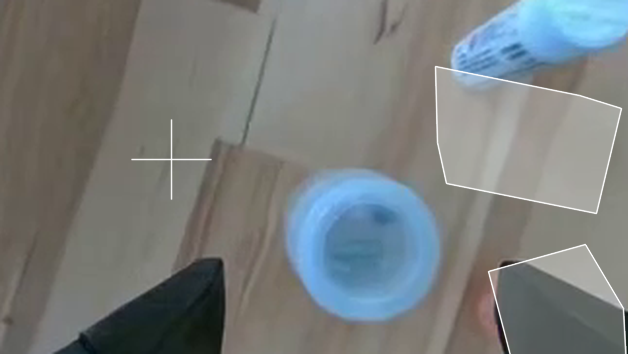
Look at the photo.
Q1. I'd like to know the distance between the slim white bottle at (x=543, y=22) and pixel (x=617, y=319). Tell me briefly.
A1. Somewhere around 7.1 centimeters.

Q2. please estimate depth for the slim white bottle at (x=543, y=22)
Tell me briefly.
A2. Maybe 13.0 centimeters.

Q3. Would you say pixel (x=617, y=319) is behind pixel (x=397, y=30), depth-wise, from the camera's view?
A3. no

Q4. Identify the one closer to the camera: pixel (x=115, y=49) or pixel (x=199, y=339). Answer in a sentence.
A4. The closer one is pixel (x=199, y=339).

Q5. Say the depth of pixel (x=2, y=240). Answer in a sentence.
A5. It's 18.9 centimeters away.

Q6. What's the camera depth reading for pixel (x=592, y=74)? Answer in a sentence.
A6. Its depth is about 20.1 centimeters.

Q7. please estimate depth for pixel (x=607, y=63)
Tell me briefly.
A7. Depth: 20.1 centimeters.

